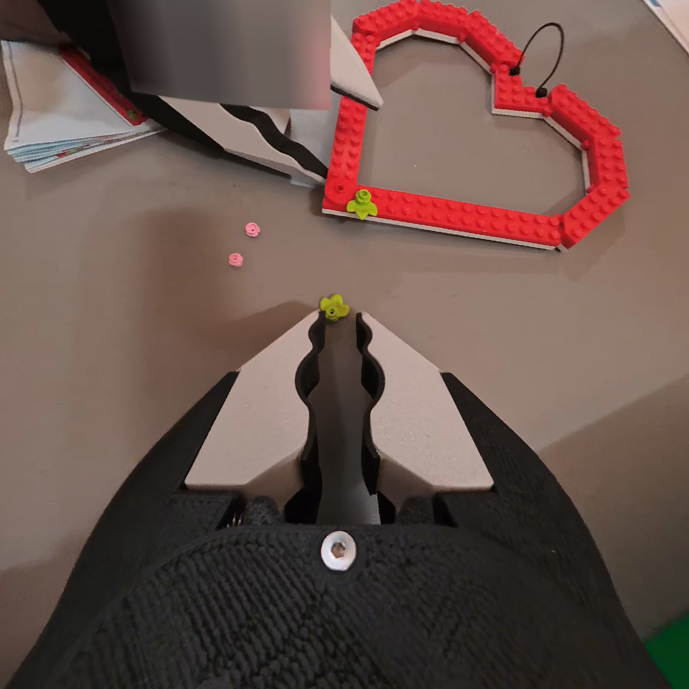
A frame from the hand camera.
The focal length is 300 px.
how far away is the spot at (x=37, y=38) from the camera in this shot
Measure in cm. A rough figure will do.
19
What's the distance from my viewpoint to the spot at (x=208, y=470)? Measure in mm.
67
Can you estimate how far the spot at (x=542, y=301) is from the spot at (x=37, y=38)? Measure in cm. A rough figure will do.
35
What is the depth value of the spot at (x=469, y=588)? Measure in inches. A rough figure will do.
2
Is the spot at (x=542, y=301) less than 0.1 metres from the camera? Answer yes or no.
No
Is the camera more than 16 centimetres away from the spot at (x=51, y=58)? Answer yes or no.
Yes
